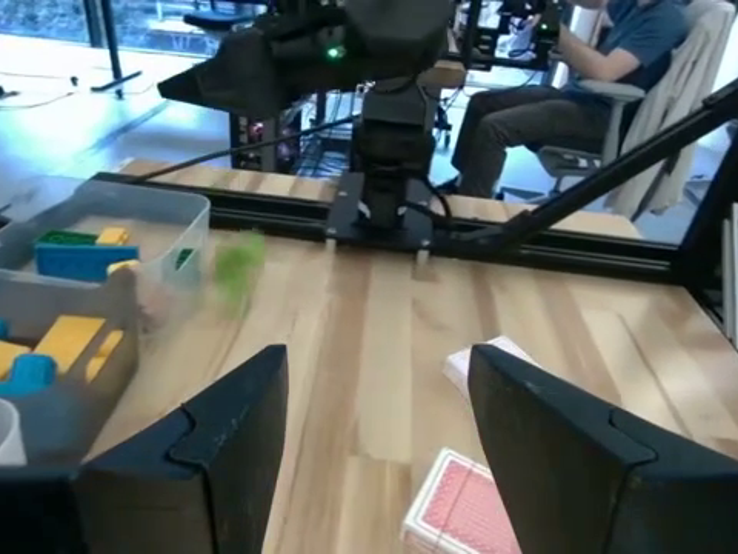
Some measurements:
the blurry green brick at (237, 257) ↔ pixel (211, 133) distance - 314.4 centimetres
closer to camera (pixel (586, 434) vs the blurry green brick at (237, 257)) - Pixel (586, 434)
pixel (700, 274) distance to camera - 57.6 centimetres
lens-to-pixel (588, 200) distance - 53.8 centimetres
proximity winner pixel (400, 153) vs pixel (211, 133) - Pixel (400, 153)
